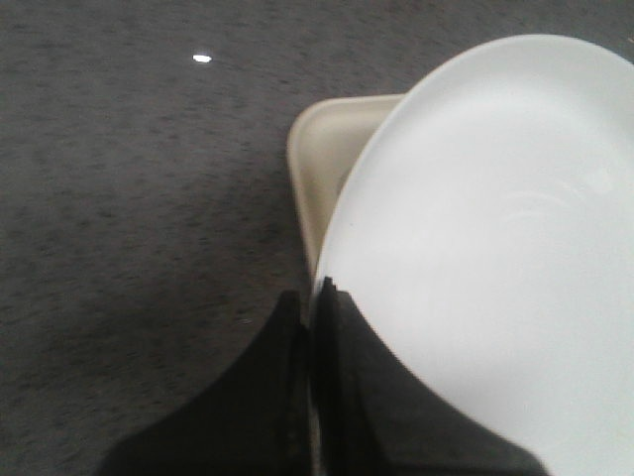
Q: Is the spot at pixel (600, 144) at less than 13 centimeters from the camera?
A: no
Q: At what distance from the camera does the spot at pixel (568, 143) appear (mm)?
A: Maybe 172 millimeters.
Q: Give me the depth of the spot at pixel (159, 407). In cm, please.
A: Looks like 21.8 centimeters.
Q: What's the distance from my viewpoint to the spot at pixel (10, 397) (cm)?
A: About 20.3 centimeters from the camera.
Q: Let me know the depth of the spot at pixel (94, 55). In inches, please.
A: The depth is 10.3 inches.
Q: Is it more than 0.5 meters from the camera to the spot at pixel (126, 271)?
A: no
